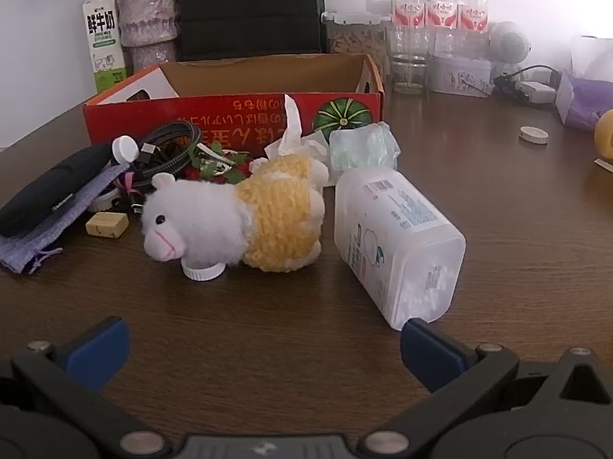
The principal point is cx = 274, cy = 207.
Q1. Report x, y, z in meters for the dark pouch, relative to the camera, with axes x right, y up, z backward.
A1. -0.183, 0.026, -0.324

